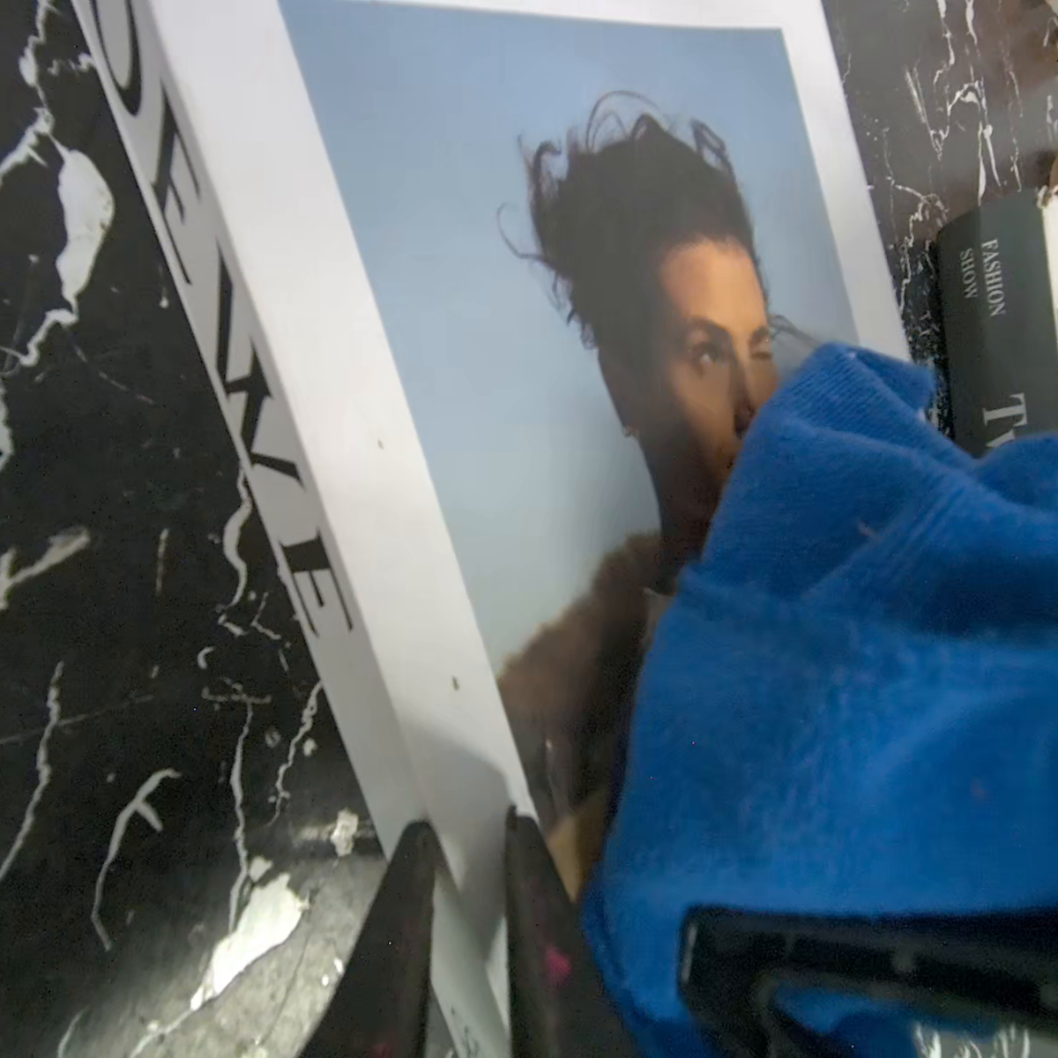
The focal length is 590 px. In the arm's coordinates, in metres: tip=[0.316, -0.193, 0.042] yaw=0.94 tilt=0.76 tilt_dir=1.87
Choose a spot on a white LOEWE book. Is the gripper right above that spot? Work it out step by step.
White LOEWE book: at (517, 229)
Where the gripper would land: (477, 851)
Offset right in the picture: about 0.012 m
Offset up in the picture: about 0.105 m
Picture right, in the arm's axes = (cos(yaw), sin(yaw)) = (cos(0.94), sin(0.94)) = (0.590, 0.808)
Picture up, in the arm's axes = (-sin(yaw), cos(yaw)) = (-0.808, 0.590)
Move = offset right * picture right + offset up * picture up = 0.012 * (0.590, 0.808) + 0.105 * (-0.808, 0.590) = (-0.078, 0.072) m
Goal = tip + move = (0.316, -0.193) + (-0.078, 0.072) = (0.238, -0.121) m
Distance to move = sqrt((-0.078)^2 + 0.072^2) = 0.106 m
Lined up (within 0.02 m)? 0.106 >= 0.02, so no
